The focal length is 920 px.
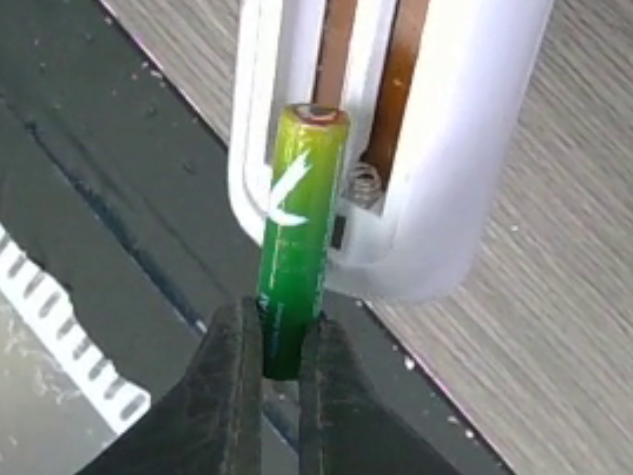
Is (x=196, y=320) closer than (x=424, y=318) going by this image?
No

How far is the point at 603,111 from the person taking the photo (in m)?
0.271

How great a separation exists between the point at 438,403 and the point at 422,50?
20.9 centimetres

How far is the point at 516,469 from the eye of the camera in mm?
311

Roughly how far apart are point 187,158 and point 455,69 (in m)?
0.223

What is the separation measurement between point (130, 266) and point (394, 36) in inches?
9.75

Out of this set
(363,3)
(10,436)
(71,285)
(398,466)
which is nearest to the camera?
(398,466)

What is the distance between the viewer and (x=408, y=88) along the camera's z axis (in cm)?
13.2

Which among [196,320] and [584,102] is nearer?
[584,102]

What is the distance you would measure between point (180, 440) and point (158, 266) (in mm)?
269

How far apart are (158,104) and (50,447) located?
0.543ft

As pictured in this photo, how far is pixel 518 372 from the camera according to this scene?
0.991 ft

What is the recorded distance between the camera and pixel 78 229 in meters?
0.366

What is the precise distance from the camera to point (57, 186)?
365 millimetres

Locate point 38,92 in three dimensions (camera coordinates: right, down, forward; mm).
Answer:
(-109, -57, 359)

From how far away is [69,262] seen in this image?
1.222 ft

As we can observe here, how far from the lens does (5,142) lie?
0.371 meters

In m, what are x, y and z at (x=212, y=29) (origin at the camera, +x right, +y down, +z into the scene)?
(-0.036, -0.073, 0.321)

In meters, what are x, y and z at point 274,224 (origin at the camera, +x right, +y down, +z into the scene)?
(-0.006, -0.002, 0.136)

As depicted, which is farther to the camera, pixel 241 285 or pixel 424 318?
pixel 241 285

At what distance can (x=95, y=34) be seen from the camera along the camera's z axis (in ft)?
1.122

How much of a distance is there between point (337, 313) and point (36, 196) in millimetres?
137

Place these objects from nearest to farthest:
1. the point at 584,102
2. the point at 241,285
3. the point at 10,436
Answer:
1. the point at 584,102
2. the point at 241,285
3. the point at 10,436
